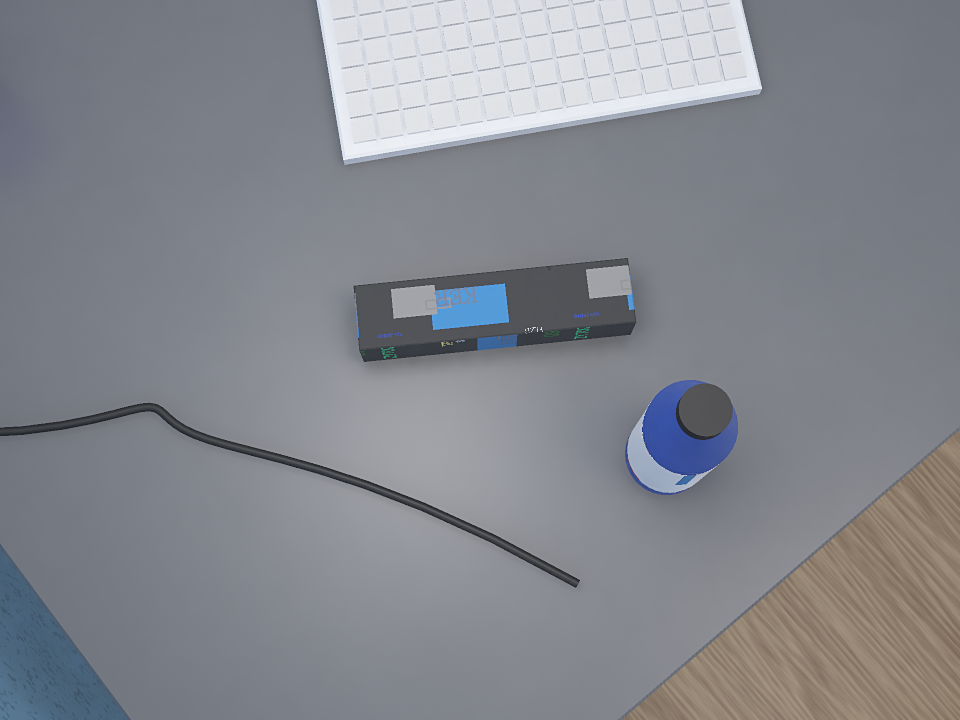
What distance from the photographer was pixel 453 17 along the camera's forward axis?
100.4cm

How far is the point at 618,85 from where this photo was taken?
39.10 inches

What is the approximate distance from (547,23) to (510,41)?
1.18 inches

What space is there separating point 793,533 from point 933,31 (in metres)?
0.38

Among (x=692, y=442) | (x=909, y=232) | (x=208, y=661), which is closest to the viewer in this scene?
(x=692, y=442)

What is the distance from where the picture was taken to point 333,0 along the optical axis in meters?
1.01

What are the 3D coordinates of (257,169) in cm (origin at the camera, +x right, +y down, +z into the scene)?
(-15.8, -13.5, 99.9)

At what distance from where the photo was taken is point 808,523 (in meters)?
0.95

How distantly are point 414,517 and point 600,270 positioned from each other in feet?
0.68

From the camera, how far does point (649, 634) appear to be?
931 millimetres

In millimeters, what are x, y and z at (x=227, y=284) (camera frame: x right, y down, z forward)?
(-176, -53, 981)

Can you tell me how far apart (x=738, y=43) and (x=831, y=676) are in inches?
43.23

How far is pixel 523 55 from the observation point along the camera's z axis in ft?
3.27

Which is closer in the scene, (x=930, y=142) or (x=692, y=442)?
(x=692, y=442)

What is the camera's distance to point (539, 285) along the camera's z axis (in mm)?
940

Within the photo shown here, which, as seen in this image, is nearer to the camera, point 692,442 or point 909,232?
point 692,442

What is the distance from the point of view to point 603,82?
994 millimetres
